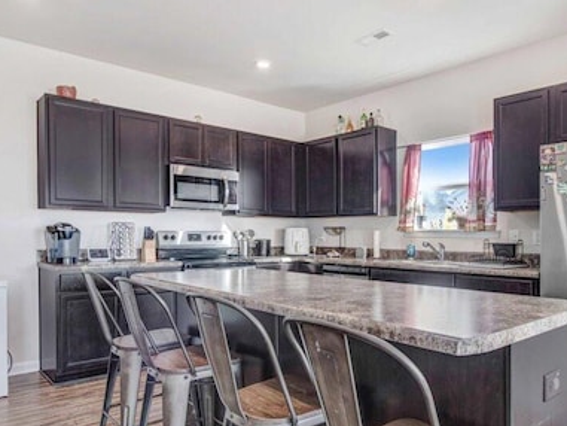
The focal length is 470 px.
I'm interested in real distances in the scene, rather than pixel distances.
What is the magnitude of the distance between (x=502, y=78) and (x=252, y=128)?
2867 mm

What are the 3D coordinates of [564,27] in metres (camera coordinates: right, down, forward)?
(2.20, -1.44, 3.57)

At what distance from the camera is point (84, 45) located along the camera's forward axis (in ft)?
14.1

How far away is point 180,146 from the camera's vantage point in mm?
4823

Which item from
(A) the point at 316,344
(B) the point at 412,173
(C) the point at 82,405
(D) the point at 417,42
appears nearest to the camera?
(A) the point at 316,344

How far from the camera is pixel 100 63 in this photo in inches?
185

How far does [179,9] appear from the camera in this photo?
3.56 metres

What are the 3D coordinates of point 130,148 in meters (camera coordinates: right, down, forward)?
(-1.38, -0.58, 4.49)

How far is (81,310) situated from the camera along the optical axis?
385 centimetres

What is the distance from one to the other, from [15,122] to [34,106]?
22 cm

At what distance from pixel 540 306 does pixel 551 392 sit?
11.0 inches

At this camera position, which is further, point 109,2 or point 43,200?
point 43,200

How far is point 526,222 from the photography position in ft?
12.5

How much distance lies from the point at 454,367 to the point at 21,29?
4180 mm

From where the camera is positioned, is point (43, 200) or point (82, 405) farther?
point (43, 200)

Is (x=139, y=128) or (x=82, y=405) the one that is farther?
(x=139, y=128)

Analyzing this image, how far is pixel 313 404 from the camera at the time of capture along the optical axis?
153 cm

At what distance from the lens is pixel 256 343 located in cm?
213

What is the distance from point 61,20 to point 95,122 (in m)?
0.83

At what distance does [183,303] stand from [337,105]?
3658 millimetres

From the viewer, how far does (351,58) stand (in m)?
4.37

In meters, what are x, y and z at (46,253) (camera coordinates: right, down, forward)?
(-2.04, 0.37, 4.26)

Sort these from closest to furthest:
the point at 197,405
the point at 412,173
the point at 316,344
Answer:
the point at 316,344
the point at 197,405
the point at 412,173
